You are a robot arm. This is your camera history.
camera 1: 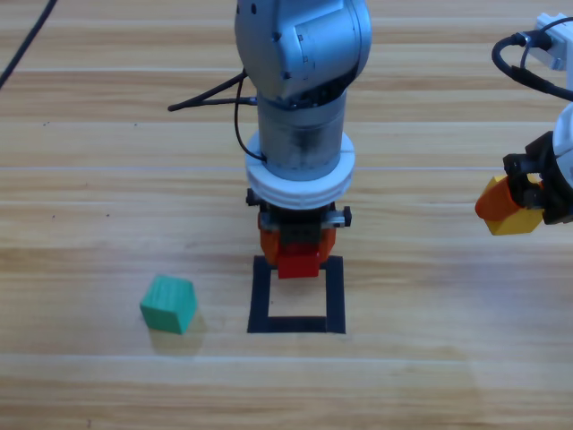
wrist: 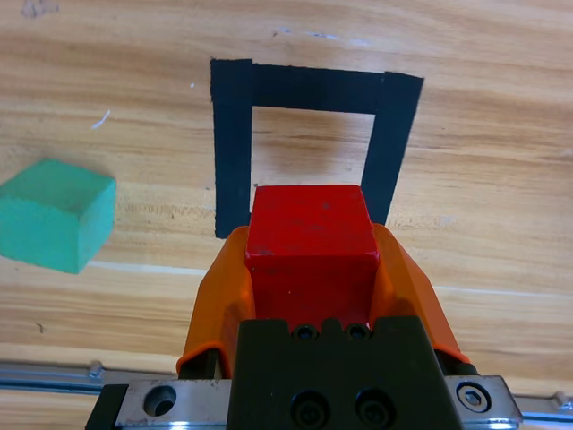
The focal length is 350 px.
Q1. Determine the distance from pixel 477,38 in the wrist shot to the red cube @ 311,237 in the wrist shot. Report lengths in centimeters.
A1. 12.7

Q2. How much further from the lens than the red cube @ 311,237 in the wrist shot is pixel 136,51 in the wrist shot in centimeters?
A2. 5.2

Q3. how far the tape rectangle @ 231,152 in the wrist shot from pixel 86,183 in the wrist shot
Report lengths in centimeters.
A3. 7.9

